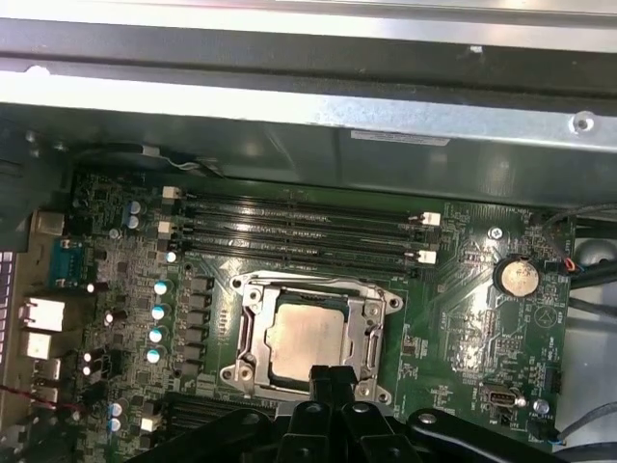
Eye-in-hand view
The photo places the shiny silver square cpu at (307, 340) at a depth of 22.1 cm.
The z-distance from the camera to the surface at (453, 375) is 22.0 cm.
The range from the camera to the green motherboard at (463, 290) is 22.0 cm.
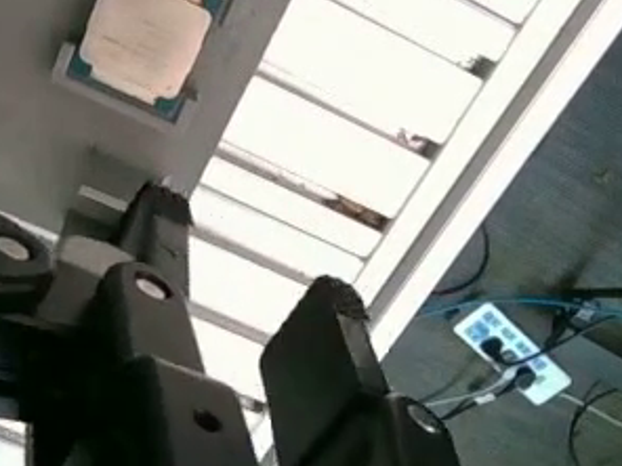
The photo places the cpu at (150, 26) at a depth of 32.3 cm.
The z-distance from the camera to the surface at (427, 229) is 40.2 cm.
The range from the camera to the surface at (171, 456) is 8.0 cm.
